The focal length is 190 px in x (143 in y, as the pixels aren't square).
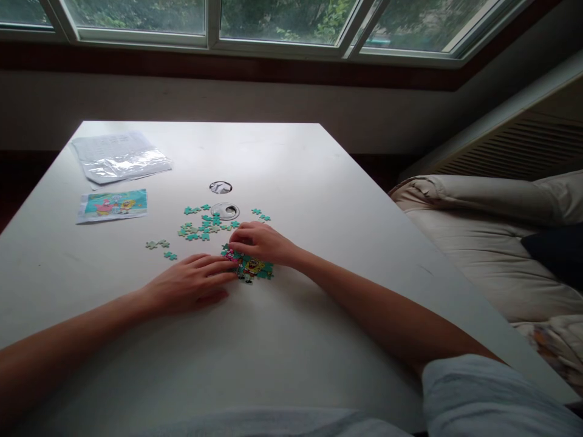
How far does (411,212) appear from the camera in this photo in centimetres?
143.4

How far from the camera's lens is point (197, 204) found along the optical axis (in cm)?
40.8

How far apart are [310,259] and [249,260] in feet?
0.381

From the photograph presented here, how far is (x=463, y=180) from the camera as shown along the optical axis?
1370 millimetres

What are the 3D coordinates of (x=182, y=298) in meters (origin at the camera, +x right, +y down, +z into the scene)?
(-0.149, 0.152, 0.235)

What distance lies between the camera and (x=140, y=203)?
1.166ft

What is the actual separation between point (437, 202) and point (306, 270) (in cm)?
130.3

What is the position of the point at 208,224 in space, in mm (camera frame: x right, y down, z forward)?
(-177, 18, 384)

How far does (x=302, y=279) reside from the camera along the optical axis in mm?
381

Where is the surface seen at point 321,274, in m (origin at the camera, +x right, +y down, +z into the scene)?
(0.041, 0.114, 0.327)

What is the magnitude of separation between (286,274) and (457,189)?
4.266ft

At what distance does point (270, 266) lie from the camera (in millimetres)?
375

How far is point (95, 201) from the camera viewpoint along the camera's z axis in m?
0.317

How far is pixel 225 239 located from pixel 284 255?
0.136 metres

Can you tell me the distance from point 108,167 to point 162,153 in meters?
0.162

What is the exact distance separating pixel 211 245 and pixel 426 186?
1370mm

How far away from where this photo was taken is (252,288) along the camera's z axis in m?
0.334

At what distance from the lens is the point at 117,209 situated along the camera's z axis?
32.5 cm
